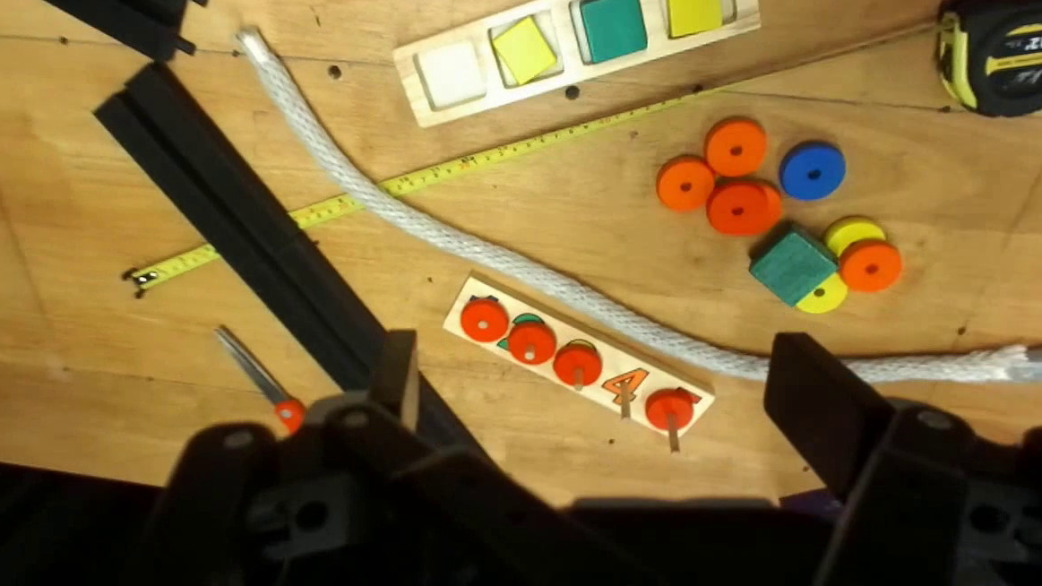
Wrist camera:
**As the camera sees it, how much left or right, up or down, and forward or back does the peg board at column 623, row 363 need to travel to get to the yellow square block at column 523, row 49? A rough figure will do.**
Left 85mm; up 208mm; back 107mm

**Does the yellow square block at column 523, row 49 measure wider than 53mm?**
No

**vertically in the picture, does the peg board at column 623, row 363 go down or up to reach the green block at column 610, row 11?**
Up

